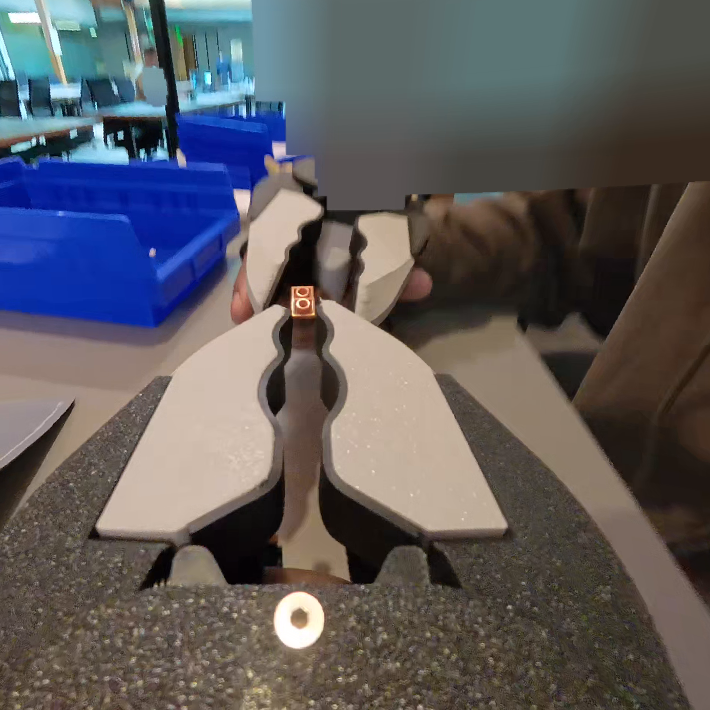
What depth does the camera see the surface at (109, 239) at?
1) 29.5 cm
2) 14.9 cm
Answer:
1
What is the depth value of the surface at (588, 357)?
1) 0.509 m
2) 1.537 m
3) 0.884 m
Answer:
1
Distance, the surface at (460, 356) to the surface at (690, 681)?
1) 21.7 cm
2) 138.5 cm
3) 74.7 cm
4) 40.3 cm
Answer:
1
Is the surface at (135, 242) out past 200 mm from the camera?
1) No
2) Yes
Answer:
2
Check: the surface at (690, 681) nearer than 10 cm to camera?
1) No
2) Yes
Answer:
1
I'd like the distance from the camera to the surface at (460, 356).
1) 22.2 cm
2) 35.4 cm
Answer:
2
